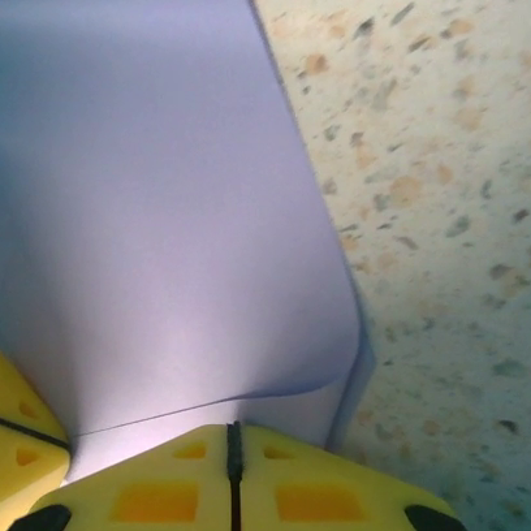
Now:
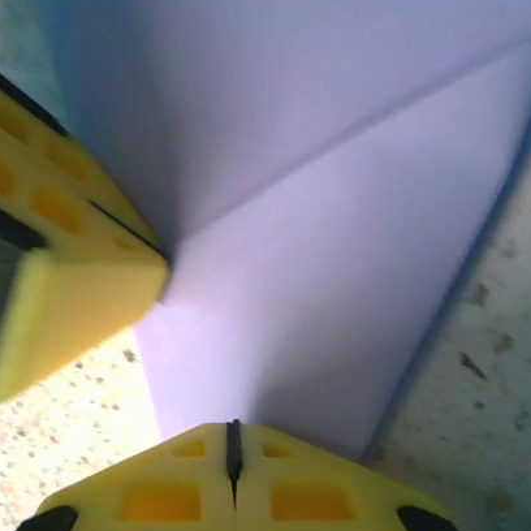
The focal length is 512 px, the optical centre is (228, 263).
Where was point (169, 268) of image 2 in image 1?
[72, 458]
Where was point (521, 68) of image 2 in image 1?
[335, 383]
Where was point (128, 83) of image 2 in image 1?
[36, 286]
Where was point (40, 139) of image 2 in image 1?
out of view
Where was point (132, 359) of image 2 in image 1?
hidden
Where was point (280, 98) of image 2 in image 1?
[164, 344]
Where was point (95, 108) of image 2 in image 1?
[6, 296]
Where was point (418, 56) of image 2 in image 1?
[266, 349]
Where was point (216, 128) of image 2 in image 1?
[112, 350]
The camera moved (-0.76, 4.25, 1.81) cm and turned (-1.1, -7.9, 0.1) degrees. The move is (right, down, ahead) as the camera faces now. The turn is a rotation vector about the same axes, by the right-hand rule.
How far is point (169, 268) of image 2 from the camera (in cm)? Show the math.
Match in image 1: (72, 458)
Lens distortion: small
Corrected for the turn = (72, 458) rotated by (1.1, 7.9, -0.1) degrees = (148, 441)
Parallax in y = 441 − 268 = 173 px
Pixels from centre = 441 − 263 = 178 px
Depth = (focal length × move down − pixels from centre × move ahead) / parallax = (512 × 4.25 − 178 × 1.81) / 173 = (2176 − 322.18) / 173 = 1853.82 / 173 = 10.7 cm
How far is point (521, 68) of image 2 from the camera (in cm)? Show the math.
Match in image 1: (335, 383)
Lens distortion: small
Corrected for the turn = (335, 383) rotated by (1.1, 7.9, -0.1) degrees = (411, 377)
Parallax in y = 377 − 68 = 309 px
Pixels from centre = 377 − 263 = 114 px
Depth = (focal length × move down − pixels from centre × move ahead) / parallax = (512 × 4.25 − 114 × 1.81) / 309 = (2176 − 206.34) / 309 = 1969.66 / 309 = 6.4 cm
